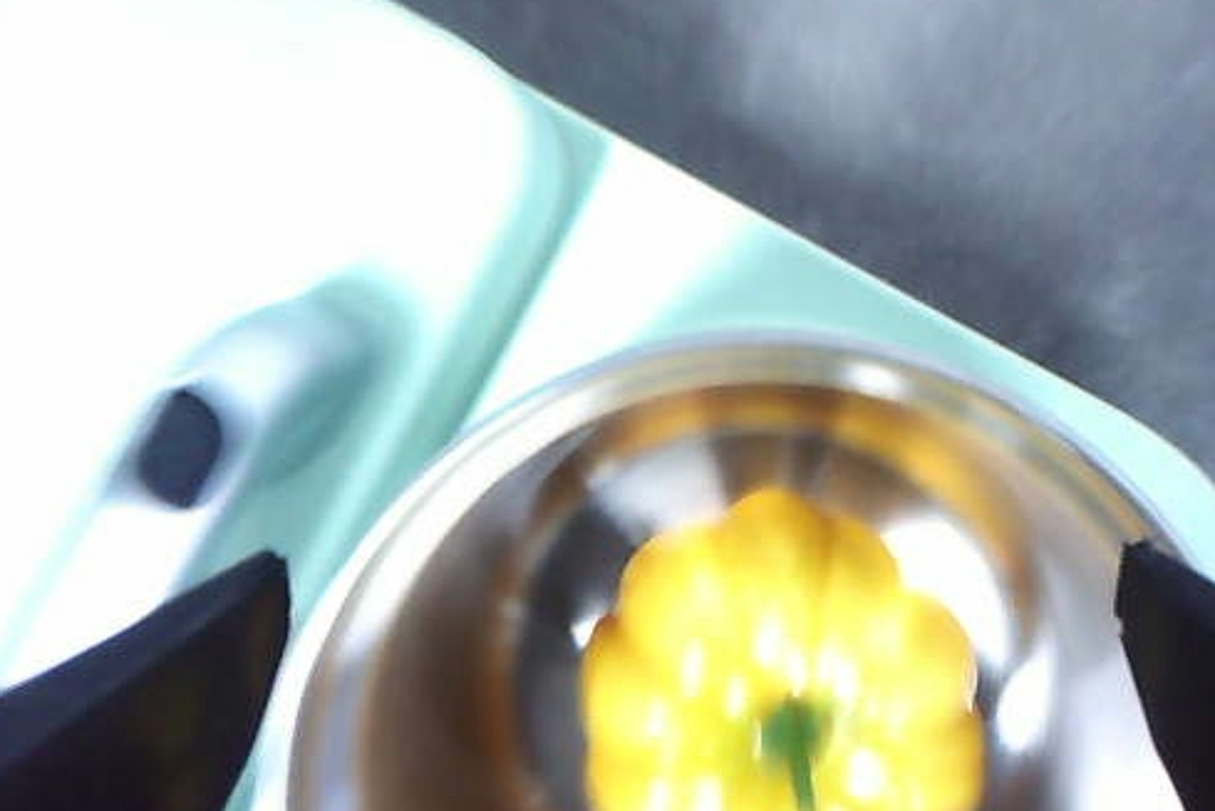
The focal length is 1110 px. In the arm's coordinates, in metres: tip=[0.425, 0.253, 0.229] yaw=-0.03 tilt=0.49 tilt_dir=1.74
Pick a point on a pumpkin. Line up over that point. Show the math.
Pumpkin: pixel (782, 700)
Where the gripper would land: (750, 522)
Error right in the picture ≈ 0.007 m
Error up in the picture ≈ -0.031 m
Picture right, in the arm's axes = (cos(yaw), sin(yaw)) = (cos(-0.03), sin(-0.03)) = (1.000, -0.030)
Picture up, in the arm's axes = (-sin(yaw), cos(yaw)) = (0.030, 1.000)
Move = error right × picture right + error up × picture up = 0.007 × (1.000, -0.030) + (-0.031) × (0.030, 1.000) = (0.006, -0.031) m
New position = tip + move = (0.425, 0.253) + (0.006, -0.031) = (0.431, 0.222) m
Length of the move = √(0.006² + (-0.031)²) = 0.032 m
Lined up to begin with (within 0.02 m)? 0.032 ≥ 0.02, so no
